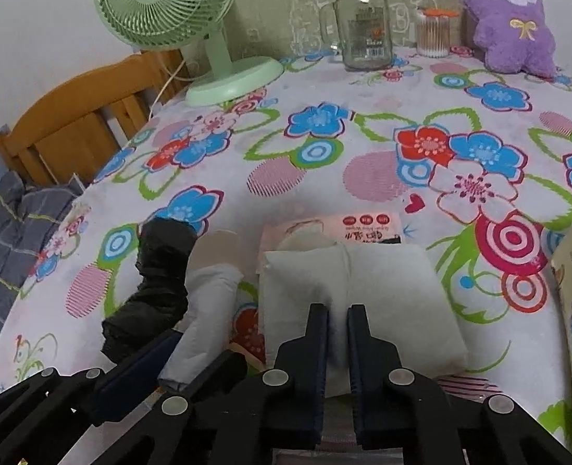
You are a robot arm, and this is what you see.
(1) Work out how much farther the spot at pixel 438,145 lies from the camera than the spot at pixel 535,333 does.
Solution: My estimate is 12.5 centimetres.
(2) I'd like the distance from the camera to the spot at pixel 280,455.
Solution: Estimated at 11.3 centimetres.
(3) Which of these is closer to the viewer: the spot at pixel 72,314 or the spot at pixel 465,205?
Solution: The spot at pixel 465,205 is the nearer one.
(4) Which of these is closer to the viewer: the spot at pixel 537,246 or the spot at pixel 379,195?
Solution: That would be the spot at pixel 537,246.
